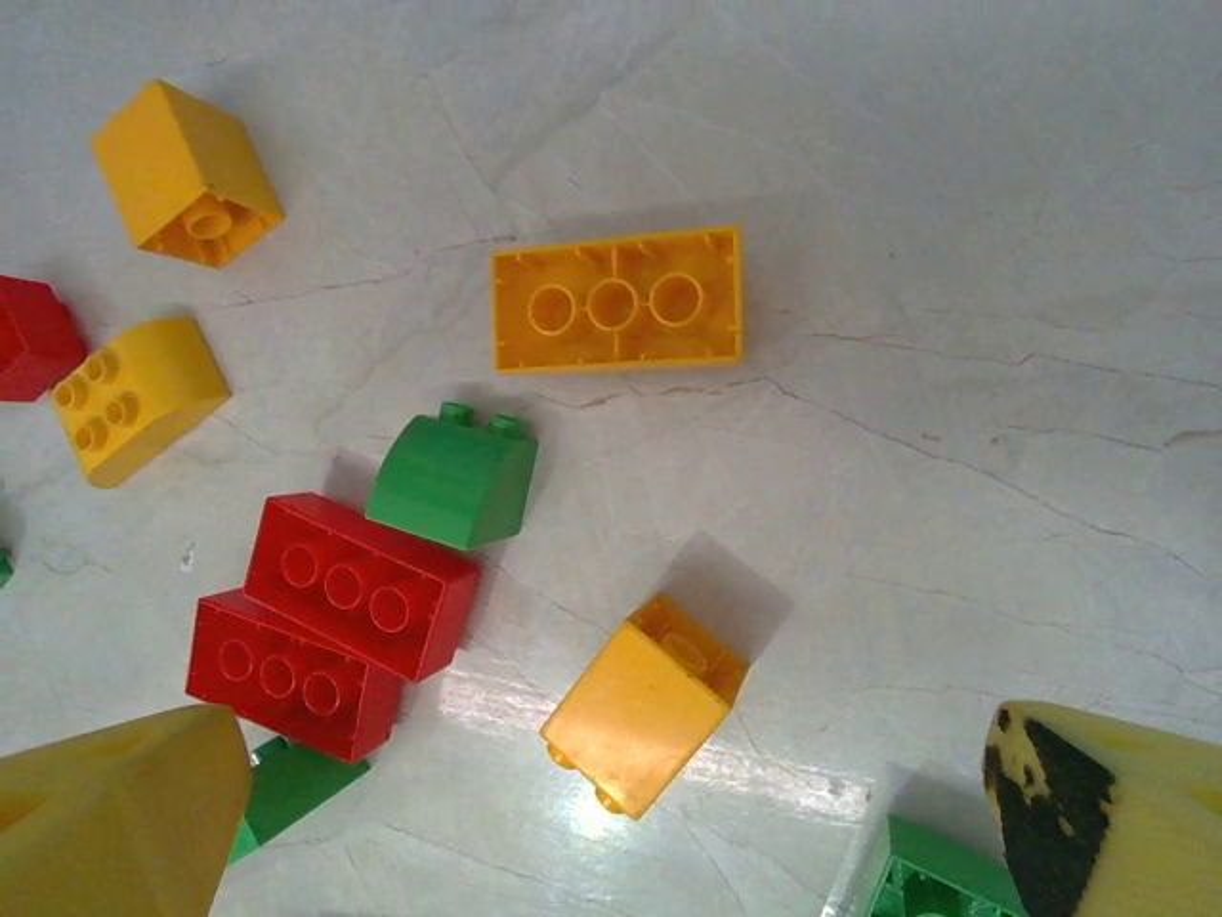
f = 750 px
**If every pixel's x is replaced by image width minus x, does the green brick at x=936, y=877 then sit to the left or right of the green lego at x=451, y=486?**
left

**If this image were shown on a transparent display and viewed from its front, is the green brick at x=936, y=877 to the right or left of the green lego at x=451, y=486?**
right

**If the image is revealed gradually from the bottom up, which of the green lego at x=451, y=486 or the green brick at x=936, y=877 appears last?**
the green lego

